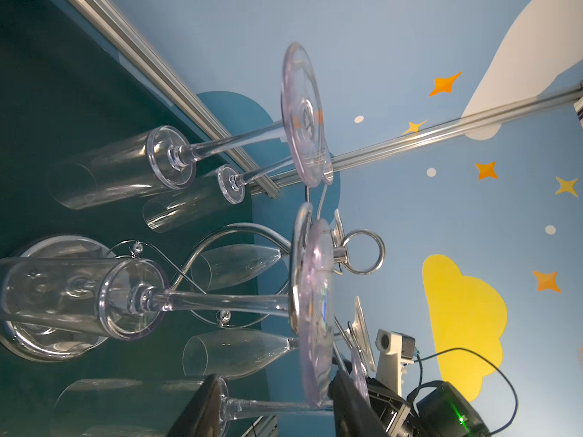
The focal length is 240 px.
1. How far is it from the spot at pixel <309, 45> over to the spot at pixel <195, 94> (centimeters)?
24.2
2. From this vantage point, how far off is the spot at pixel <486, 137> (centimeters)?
74.4
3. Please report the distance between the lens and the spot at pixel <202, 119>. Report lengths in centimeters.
54.7
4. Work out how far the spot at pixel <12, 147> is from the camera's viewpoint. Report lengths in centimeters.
26.7
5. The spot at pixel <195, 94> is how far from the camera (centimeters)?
51.8
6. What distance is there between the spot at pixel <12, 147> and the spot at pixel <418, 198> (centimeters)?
84.9
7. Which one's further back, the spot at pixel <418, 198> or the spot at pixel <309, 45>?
spot at pixel <418, 198>
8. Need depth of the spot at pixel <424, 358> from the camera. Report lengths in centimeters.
65.9
